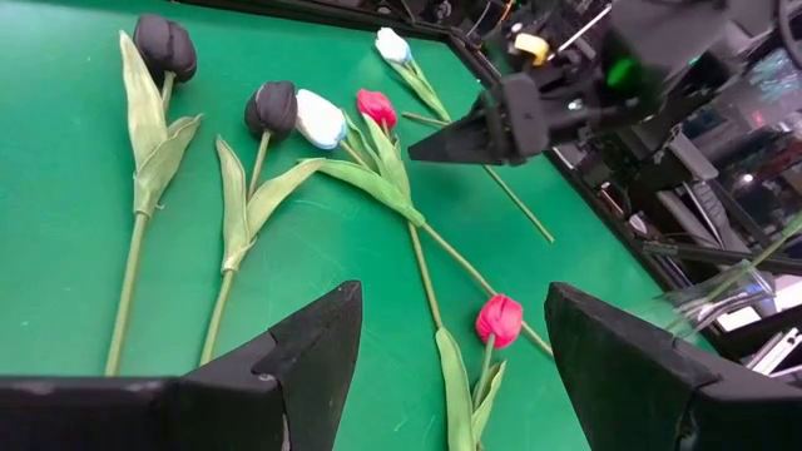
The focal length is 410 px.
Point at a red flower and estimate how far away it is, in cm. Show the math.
Pixel: (499, 321)
Edge pixels: (481, 312), (519, 331)
Apparent size = √((519 − 481)² + (331 − 312)²) = 42 px
Actual size ≈ 3.1 cm
Depth = focal length × actual size ÷ apparent size = 410 × 3.1 ÷ 42 = 30.3 cm
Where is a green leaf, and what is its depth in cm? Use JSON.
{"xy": [157, 171], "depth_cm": 20.8}
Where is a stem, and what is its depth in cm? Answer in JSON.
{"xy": [140, 219], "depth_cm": 19.2}
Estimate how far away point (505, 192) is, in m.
0.51
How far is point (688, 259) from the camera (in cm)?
71.4
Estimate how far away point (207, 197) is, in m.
0.23
